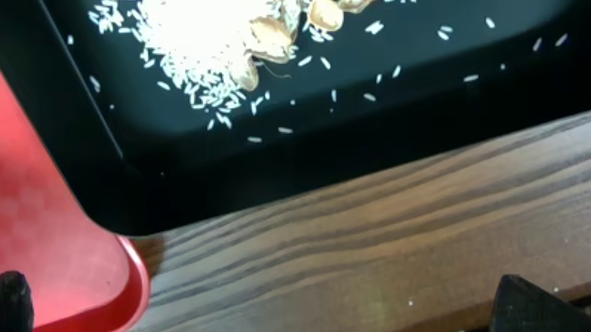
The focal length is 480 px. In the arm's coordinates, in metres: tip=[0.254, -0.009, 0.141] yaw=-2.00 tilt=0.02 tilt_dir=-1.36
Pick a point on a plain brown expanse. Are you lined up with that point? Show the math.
Plain brown expanse: at (585, 202)
Where the gripper would land: (257, 71)
Offset right in the image: about 0.182 m
Offset up in the image: about -0.076 m
Image right, in the arm's axes = (cos(yaw), sin(yaw)) = (cos(-2.00), sin(-2.00)) = (-0.416, -0.909)
Image up, in the arm's axes = (-sin(yaw), cos(yaw)) = (0.909, -0.416)
Move = offset right * image right + offset up * image up = 0.182 * (-0.416, -0.909) + (-0.076) * (0.909, -0.416) = (-0.145, -0.134) m
Goal = tip + move = (0.254, -0.009) + (-0.145, -0.134) = (0.109, -0.143) m
Length of the move = sqrt((-0.145)^2 + (-0.134)^2) = 0.197 m
Lined up (within 0.02 m)? 0.197 >= 0.02, so no
